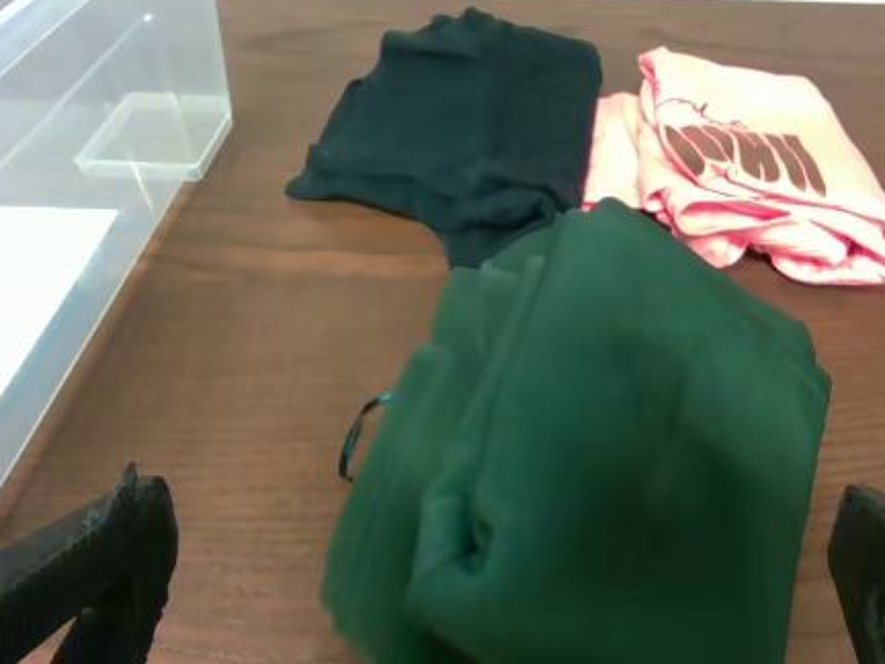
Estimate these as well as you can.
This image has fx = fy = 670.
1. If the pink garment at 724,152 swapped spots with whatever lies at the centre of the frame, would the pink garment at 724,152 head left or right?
left
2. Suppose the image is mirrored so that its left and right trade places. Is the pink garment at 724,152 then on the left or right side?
left
